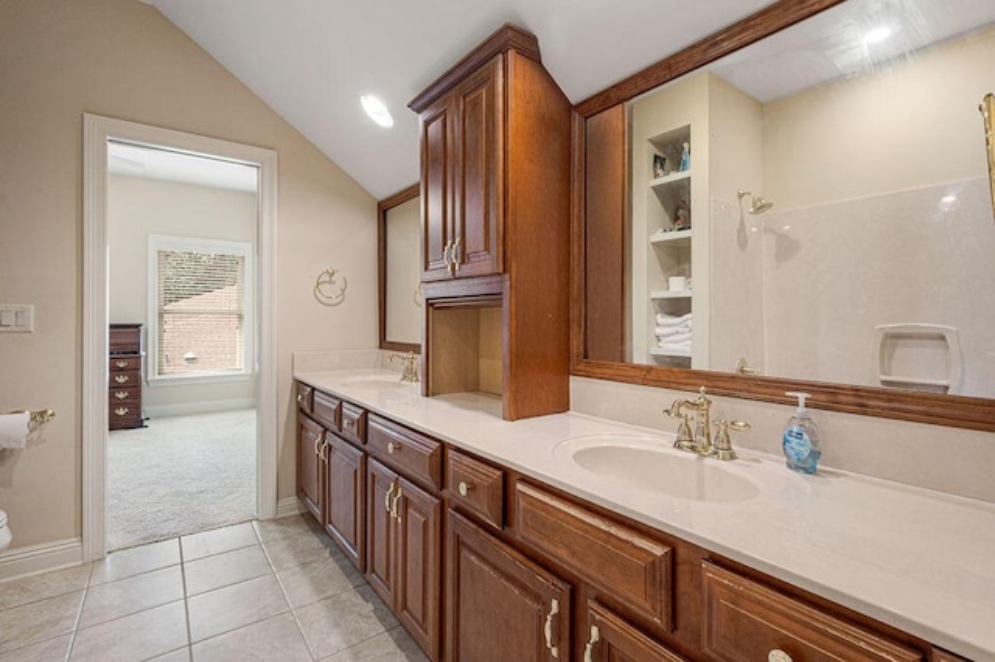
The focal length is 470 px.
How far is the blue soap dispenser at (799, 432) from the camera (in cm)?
109.5
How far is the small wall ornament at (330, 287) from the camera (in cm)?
301.8
